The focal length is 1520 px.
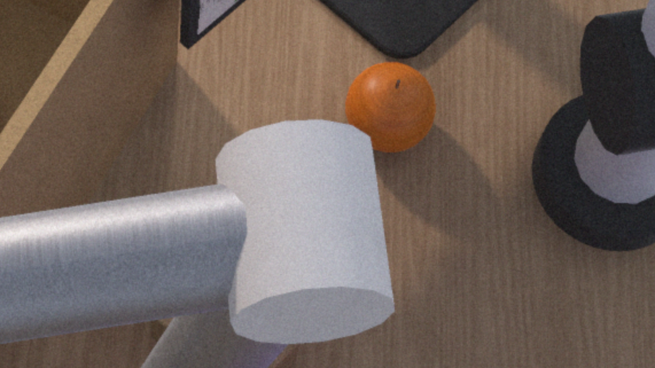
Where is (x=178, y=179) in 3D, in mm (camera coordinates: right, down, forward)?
(-112, -3, 1145)

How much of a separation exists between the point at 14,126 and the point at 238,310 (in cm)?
42.2

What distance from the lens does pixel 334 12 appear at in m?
1.217

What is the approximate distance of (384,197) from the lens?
3.796ft

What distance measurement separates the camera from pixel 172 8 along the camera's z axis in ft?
3.604

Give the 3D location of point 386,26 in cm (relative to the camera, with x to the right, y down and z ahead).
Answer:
(4.6, -12.5, 120.9)

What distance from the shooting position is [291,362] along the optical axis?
1084mm

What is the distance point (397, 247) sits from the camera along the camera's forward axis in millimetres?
1141

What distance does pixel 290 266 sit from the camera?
1.681 feet

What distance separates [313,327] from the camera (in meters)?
0.545

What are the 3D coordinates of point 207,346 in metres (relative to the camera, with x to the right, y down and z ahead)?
(-0.048, 0.064, 0.604)

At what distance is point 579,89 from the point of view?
3.987ft

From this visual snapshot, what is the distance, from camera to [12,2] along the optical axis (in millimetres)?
1189

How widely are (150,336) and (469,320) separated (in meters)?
0.233
